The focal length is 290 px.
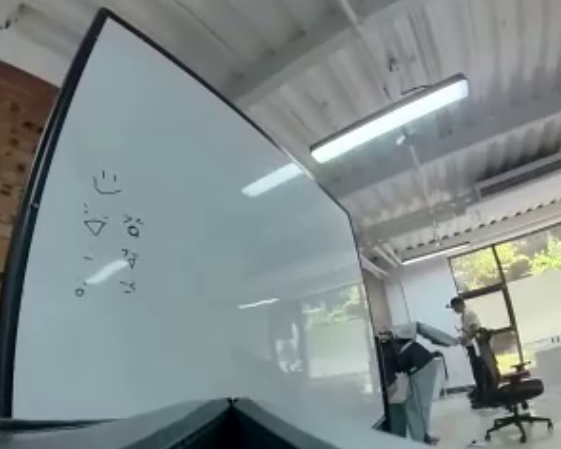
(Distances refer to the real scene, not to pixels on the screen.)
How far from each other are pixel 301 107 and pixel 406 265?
2.936 metres

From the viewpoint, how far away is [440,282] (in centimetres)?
371.4

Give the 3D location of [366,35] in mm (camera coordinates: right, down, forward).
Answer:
(458, -979, 1381)

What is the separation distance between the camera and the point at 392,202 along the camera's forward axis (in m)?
3.278

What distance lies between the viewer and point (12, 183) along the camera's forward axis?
814 mm

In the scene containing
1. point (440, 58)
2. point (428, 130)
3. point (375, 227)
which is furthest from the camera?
point (375, 227)

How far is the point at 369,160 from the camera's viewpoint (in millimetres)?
2667

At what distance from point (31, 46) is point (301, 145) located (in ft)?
6.322

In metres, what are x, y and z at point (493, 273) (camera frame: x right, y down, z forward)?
(2.940, 0.579, 3.544)

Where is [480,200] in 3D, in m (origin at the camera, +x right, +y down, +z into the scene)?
(2.146, -0.298, 2.874)

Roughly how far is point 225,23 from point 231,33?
0.212 ft

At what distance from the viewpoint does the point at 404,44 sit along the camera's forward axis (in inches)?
63.86

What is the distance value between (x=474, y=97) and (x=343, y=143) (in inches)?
48.48

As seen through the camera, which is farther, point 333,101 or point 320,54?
point 333,101

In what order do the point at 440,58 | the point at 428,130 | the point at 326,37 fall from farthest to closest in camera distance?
the point at 428,130
the point at 440,58
the point at 326,37

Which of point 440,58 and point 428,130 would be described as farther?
point 428,130

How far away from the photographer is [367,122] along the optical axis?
170.1 centimetres

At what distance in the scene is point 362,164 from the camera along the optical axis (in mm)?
2703

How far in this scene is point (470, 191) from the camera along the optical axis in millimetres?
3072

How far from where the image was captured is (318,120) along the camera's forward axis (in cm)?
214.2

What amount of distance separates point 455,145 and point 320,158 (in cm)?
130.6

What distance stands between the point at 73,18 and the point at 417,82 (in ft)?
6.943

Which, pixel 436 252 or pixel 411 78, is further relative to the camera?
pixel 436 252
